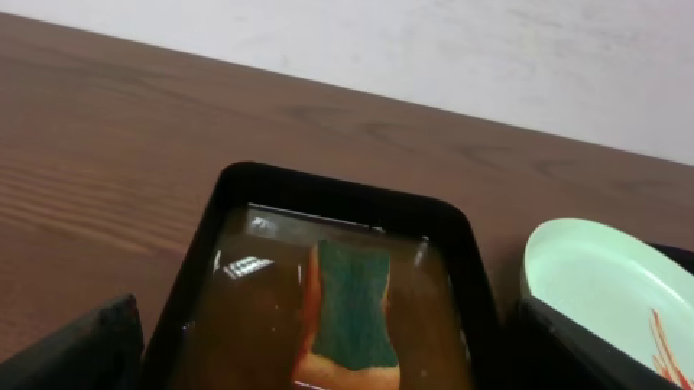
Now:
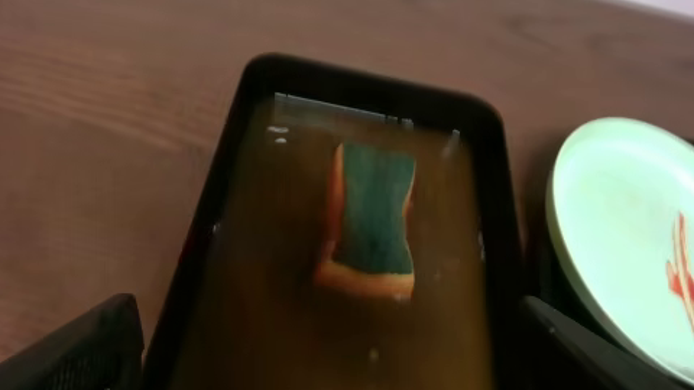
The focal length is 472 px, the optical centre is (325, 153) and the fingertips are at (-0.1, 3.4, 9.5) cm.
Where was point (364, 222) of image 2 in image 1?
[344, 316]
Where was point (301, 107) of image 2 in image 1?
[273, 216]
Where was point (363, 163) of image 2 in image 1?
[339, 258]
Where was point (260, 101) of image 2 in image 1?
[233, 211]
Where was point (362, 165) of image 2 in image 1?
[338, 259]
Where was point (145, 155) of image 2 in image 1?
[115, 258]
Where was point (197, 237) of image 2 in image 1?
[166, 334]
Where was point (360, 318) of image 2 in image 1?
out of view
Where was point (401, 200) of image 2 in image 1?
[379, 294]
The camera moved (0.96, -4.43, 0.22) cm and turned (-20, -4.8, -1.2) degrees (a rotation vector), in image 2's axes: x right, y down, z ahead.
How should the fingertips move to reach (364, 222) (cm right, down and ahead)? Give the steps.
Same point in image 1: (344, 316)
Lens distortion: small
Without the rotation = (344, 316) rotated by (20, 4.8, 1.2) degrees = (380, 146)
Shift in y = 146 - 222 = -76 px
Pixels from centre = 146 - 153 = -7 px
Depth = (focal length * move down - pixels from centre * move ahead) / shift = (472 * (-4.43) - (-7) * 0.22) / (-76) = (-2090.96 - (-1.54)) / (-76) = -2089.42 / (-76) = 27.5 cm
Right of the camera = (x - centre x) * depth / focal length = (364 - 325) * 27.5 / 472 = 2.3 cm
Down from the camera = (y - centre y) * depth / focal length = (222 - 153) * 27.5 / 472 = 4.0 cm
Offset = (right, down, depth) - fingertips = (2.3, 4.0, 27.5) - (-0.1, 3.4, 9.5) = (2.4, 0.6, 18.0) cm
Would the fingertips close on that exact spot? no
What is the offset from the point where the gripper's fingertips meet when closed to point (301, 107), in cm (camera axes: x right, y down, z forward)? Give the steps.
Same point in image 1: (273, 216)
Lens distortion: small
Without the rotation = (273, 216) rotated by (20, 4.8, 1.2) degrees = (313, 49)
Shift in y = 49 - 107 = -58 px
Pixels from centre = 49 - 153 = -104 px
Depth = (focal length * move down - pixels from centre * move ahead) / shift = (472 * (-4.43) - (-104) * 0.22) / (-58) = (-2090.96 - (-22.88)) / (-58) = -2068.08 / (-58) = 35.7 cm
Right of the camera = (x - centre x) * depth / focal length = (301 - 325) * 35.7 / 472 = -1.8 cm
Down from the camera = (y - centre y) * depth / focal length = (107 - 153) * 35.7 / 472 = -3.5 cm
Offset = (right, down, depth) - fingertips = (-1.8, -3.5, 35.7) - (-0.1, 3.4, 9.5) = (-1.7, -6.9, 26.2) cm
Would the fingertips close on that exact spot? no
